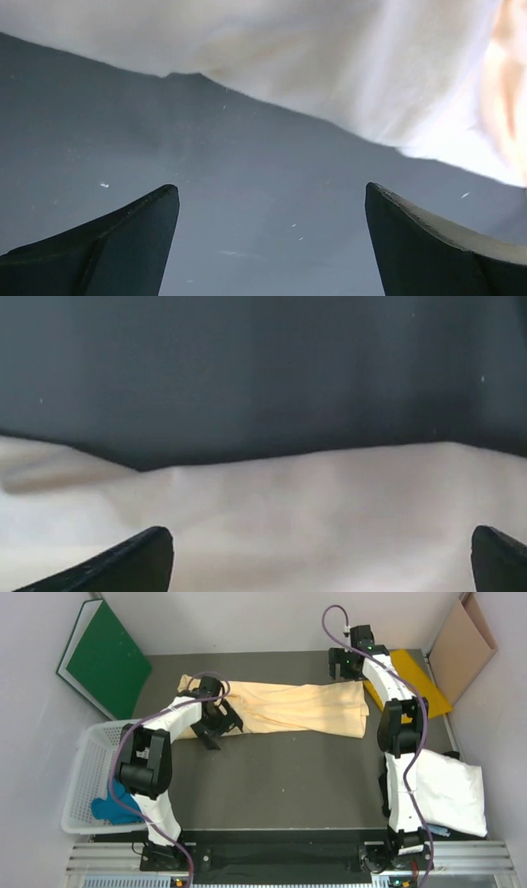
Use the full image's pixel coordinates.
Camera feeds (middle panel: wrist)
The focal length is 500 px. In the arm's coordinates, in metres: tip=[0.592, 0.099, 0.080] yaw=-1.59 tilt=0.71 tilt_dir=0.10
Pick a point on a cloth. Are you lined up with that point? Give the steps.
Cloth: pixel (334, 581)
Going straight down, the gripper lands at: (336, 497)
Offset right in the picture ≈ 0.000 m
Offset up in the picture ≈ -0.036 m
Picture right, in the arm's axes = (cos(yaw), sin(yaw)) = (cos(-1.59), sin(-1.59)) = (-0.019, -1.000)
Picture up, in the arm's axes = (-sin(yaw), cos(yaw)) = (1.000, -0.019)
Move = offset right × picture right + offset up × picture up = 0.000 × (-0.019, -1.000) + (-0.036) × (1.000, -0.019) = (-0.036, 0.001) m
New position = tip + move = (0.592, 0.099) + (-0.036, 0.001) = (0.556, 0.100) m
Length of the move = √((-0.036)² + 0.001²) = 0.036 m
Lined up (within 0.02 m)? 0.036 ≥ 0.02, so no
